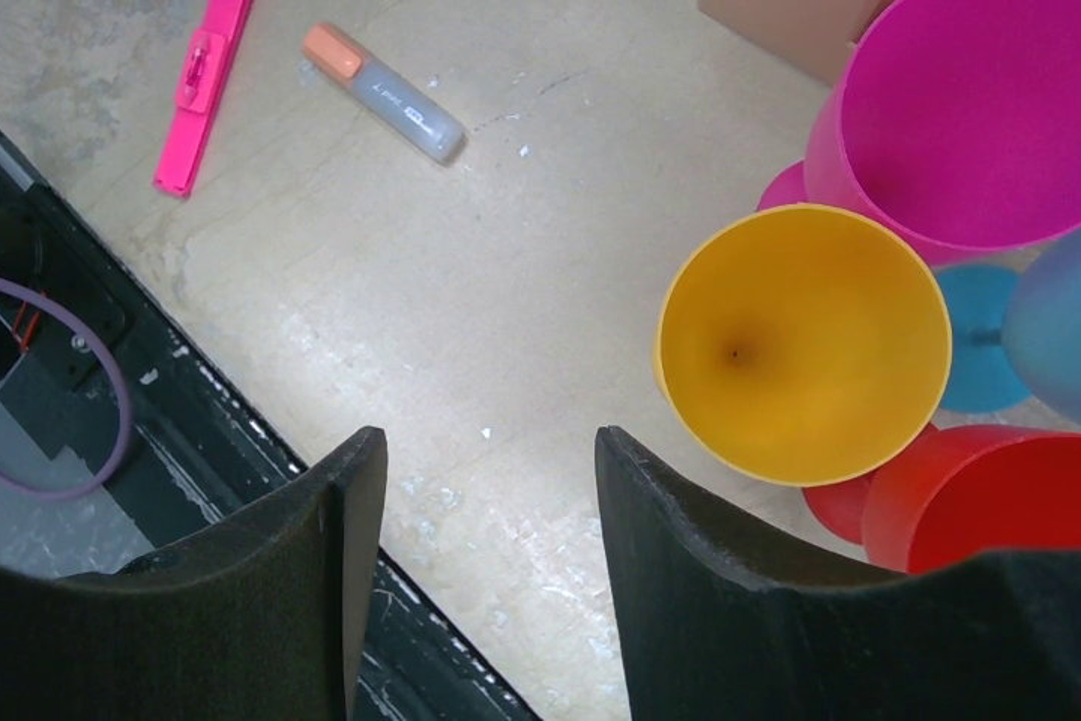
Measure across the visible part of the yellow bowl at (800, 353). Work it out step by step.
Real span ≈ 8.3 cm
Edges: (713, 238), (897, 452)
Span in the image = √((897 - 713)² + (452 - 238)²) = 282 px
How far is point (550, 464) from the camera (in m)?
0.375
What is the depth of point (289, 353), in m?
0.412
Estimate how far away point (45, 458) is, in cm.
44.4
